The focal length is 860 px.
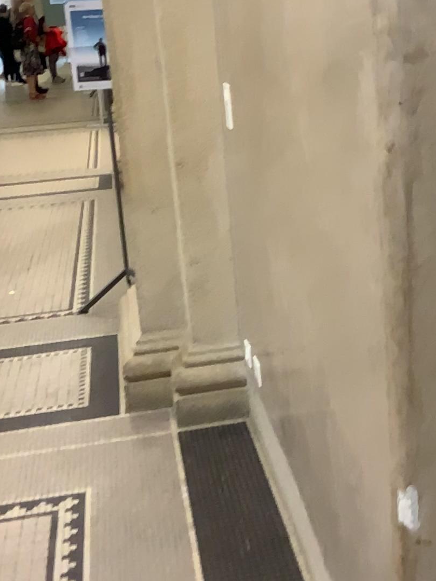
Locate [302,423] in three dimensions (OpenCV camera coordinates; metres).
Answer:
(0.20, 0.32, 2.09)

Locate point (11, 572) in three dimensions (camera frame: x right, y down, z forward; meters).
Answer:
(-0.57, 0.78, 2.48)

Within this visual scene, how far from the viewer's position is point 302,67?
1606 millimetres

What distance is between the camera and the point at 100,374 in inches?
145

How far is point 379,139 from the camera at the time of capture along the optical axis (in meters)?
1.17

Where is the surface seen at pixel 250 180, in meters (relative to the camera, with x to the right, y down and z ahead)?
(0.09, -0.31, 2.39)

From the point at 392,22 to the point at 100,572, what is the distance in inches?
72.1

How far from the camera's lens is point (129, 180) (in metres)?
3.22

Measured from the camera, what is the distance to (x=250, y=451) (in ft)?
9.65

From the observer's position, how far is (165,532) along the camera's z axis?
2.58m

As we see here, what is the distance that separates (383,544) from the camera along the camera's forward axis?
4.60 ft

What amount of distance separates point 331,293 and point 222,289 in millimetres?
1522

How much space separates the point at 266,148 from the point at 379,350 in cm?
92

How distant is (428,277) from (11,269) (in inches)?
161

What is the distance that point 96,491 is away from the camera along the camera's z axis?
2824 mm

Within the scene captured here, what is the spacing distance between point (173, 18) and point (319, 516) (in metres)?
1.72

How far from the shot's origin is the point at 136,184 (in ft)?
10.5
